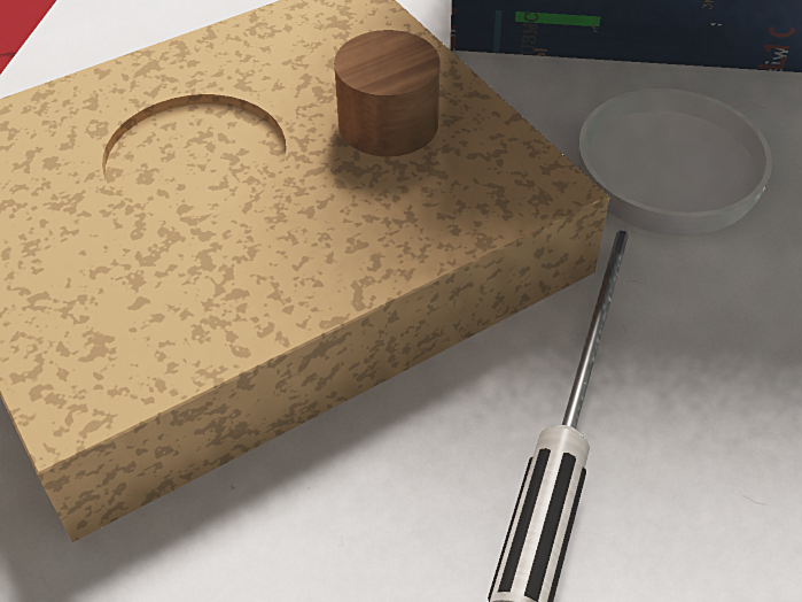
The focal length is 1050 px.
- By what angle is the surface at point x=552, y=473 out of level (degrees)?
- 7 degrees
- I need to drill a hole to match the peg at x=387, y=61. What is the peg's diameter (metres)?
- 0.030 m
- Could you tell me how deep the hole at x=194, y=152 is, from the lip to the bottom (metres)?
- 0.004 m
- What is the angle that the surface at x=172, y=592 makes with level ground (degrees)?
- 0 degrees
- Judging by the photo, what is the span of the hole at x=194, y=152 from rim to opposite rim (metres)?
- 0.052 m
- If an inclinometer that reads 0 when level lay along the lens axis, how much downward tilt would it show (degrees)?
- 50 degrees
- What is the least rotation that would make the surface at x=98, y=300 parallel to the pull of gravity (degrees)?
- 90 degrees
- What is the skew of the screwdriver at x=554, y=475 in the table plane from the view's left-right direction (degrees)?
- 71 degrees
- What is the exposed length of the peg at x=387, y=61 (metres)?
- 0.022 m
